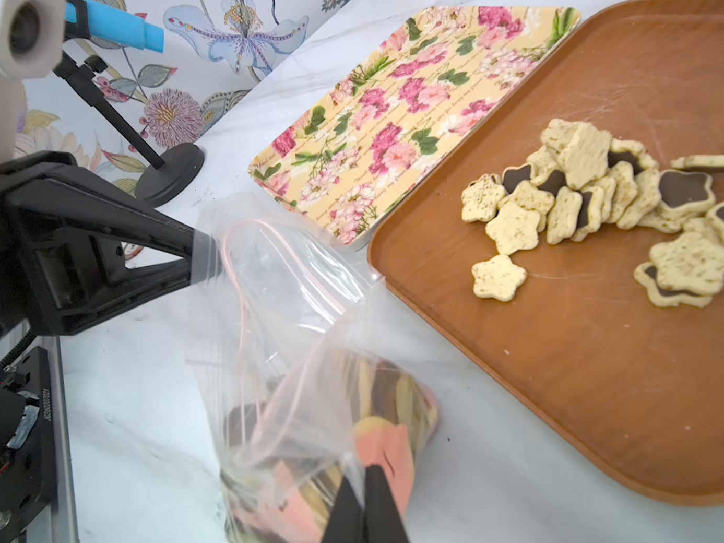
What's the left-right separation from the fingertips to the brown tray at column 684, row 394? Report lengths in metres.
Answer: right by 0.138
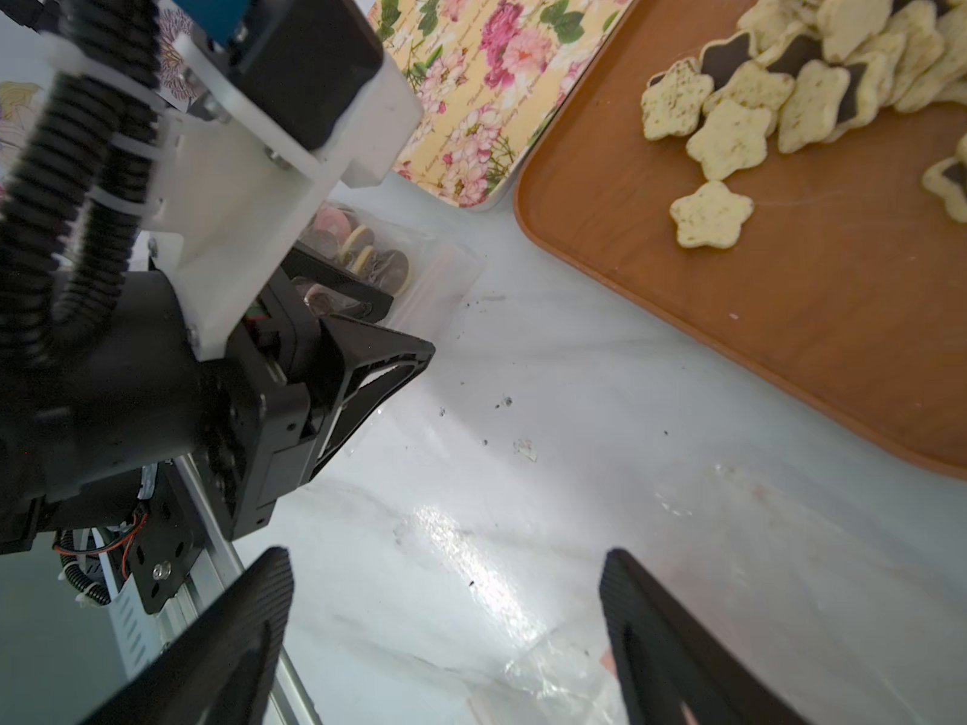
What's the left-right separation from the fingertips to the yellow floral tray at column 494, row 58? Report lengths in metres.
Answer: right by 0.029
